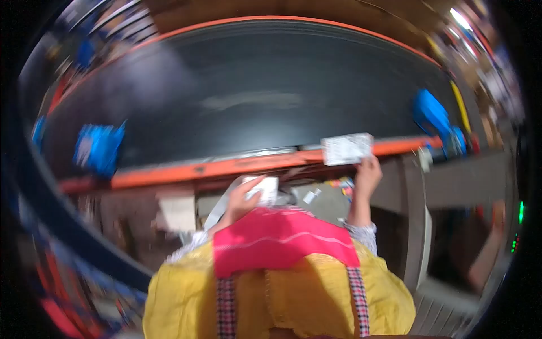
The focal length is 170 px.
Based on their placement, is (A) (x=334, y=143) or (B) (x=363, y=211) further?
(A) (x=334, y=143)

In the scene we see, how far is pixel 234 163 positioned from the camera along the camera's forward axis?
595 mm

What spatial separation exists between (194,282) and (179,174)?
0.454 m

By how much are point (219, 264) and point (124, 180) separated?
25.23 inches

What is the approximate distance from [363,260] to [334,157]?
28.1 centimetres

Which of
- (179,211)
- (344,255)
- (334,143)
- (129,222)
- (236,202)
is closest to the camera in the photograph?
(344,255)

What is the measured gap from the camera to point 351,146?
0.413m

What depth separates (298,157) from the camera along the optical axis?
0.602 metres

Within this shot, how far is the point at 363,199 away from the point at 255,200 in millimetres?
264

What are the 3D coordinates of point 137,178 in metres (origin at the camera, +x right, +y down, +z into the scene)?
(-0.521, 0.066, 0.555)

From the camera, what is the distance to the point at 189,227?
1184mm

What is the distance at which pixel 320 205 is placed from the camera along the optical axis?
1325mm

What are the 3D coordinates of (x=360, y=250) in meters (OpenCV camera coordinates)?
(0.164, 0.153, 0.241)

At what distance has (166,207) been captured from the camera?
1.189 m

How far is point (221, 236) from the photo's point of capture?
26.8cm

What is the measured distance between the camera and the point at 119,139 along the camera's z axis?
55.2cm

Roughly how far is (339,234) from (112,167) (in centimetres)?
83.5

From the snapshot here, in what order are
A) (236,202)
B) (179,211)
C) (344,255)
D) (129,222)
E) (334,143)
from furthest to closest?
(129,222) > (179,211) > (334,143) > (236,202) > (344,255)

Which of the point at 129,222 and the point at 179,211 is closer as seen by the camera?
the point at 179,211

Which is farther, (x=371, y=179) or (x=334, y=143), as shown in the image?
(x=334, y=143)

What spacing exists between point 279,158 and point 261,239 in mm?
383

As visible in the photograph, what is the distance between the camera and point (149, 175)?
0.557 meters

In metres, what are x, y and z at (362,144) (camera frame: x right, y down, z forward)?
(0.254, -0.049, 0.405)
